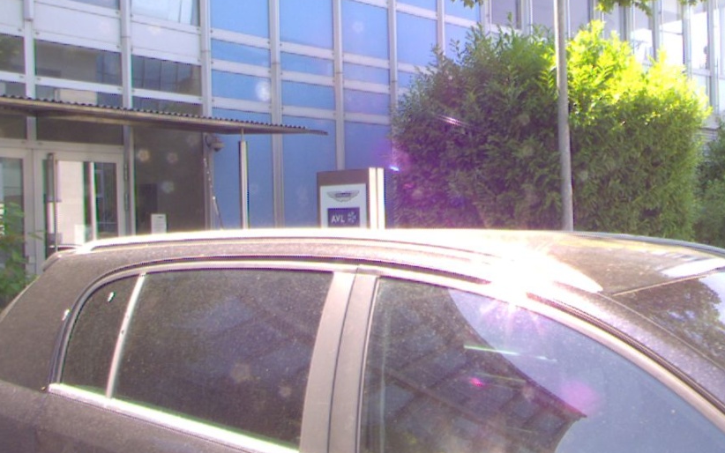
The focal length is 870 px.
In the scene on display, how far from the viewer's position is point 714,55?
21.1 m

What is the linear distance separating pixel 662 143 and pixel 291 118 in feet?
17.5

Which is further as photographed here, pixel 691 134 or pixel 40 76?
pixel 691 134

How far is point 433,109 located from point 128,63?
152 inches

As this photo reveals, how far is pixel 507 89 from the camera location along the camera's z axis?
10.9 metres

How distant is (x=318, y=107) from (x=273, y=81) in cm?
90

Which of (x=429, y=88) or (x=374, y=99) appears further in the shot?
(x=374, y=99)

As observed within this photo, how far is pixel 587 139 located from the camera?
1042 centimetres

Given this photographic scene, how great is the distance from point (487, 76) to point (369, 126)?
9.82 feet

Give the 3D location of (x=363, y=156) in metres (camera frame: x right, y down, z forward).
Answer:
(0.05, -1.08, 13.87)

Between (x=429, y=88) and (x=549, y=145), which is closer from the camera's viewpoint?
(x=549, y=145)

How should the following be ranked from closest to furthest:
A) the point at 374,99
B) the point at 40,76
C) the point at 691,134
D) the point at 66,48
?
1. the point at 40,76
2. the point at 66,48
3. the point at 691,134
4. the point at 374,99

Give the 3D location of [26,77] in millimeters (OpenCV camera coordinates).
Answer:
(-3659, -1578, 9997)

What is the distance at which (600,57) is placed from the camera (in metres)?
11.5

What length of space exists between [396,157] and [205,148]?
11.9 ft

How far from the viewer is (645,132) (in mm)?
11315

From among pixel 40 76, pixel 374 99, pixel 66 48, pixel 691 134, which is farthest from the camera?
pixel 374 99

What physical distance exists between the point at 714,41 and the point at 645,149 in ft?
38.1

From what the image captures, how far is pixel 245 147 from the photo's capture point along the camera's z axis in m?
12.3

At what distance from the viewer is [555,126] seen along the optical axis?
1062cm

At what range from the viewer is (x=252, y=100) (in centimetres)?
1239

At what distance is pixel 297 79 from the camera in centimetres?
1296

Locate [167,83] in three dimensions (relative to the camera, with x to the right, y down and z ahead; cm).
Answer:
(-267, -192, 1239)
